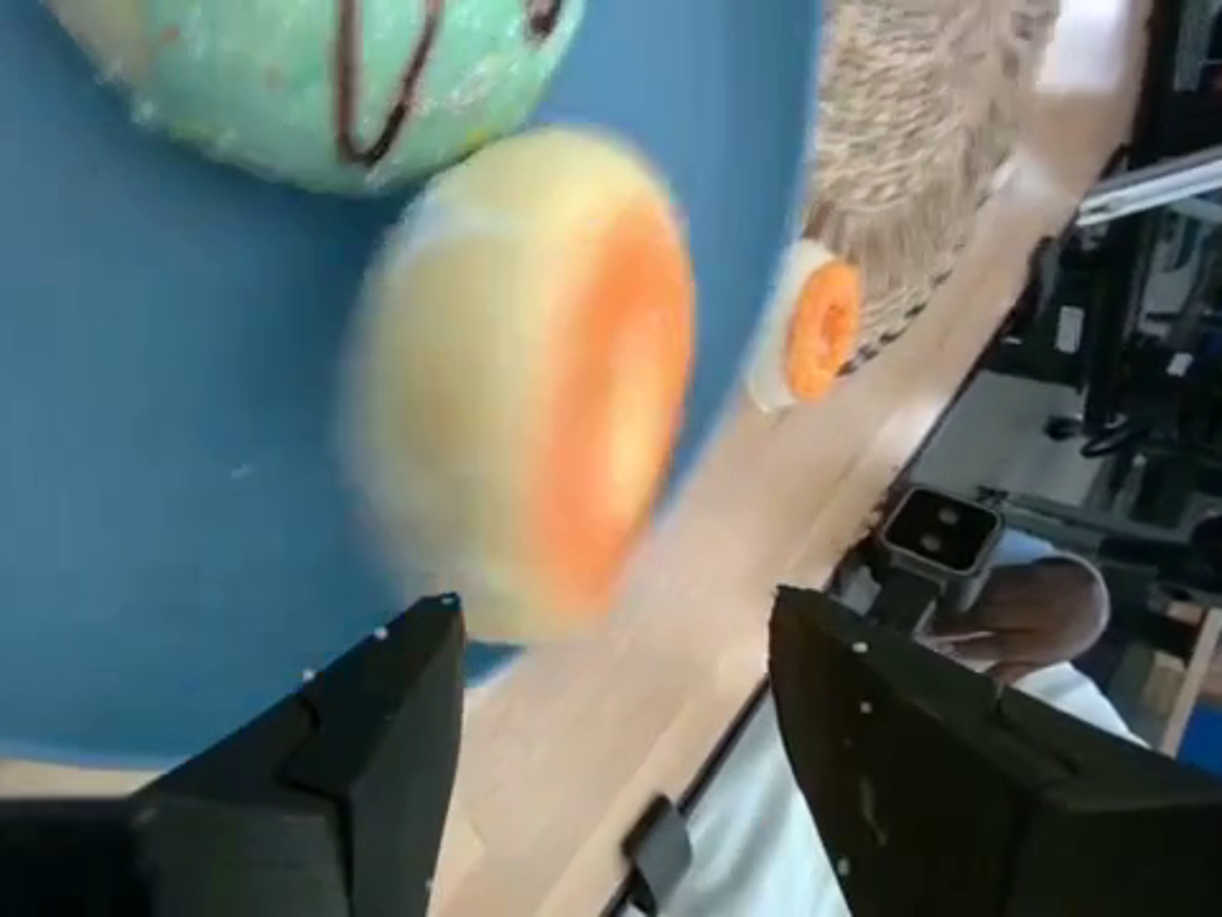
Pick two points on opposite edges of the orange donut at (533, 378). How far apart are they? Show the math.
Actual size ~ 7.5 cm
Edges: (467, 601), (570, 128)
Size in pixels = sqrt((570 - 467)**2 + (601 - 128)**2) = 484 px
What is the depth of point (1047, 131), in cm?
43.6
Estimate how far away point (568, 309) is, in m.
0.116
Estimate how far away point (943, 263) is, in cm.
36.2
